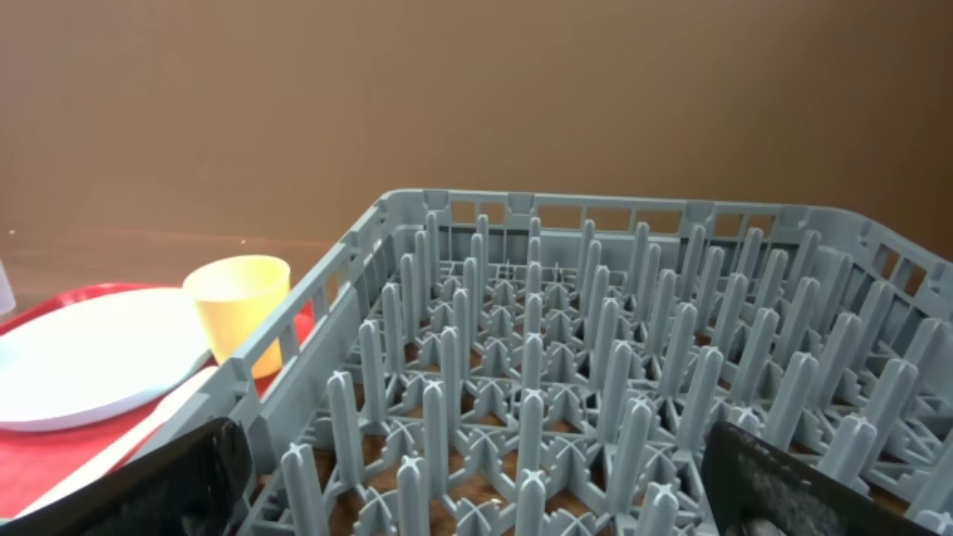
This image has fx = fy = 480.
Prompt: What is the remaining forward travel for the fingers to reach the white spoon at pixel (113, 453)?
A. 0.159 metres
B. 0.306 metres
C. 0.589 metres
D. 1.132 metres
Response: A.

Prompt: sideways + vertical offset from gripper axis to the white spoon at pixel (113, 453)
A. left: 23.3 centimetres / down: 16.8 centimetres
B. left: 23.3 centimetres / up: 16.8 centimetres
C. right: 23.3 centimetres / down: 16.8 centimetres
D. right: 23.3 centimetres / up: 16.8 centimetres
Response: A.

